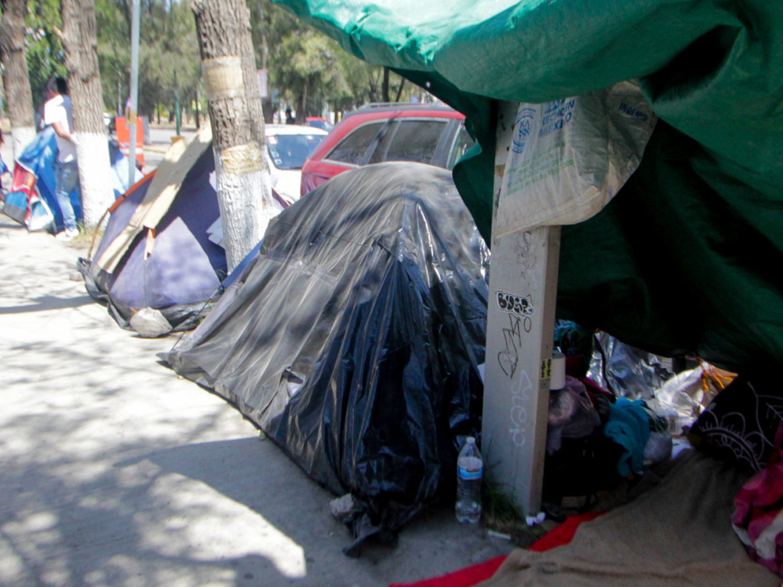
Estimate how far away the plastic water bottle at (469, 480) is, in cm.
328.7
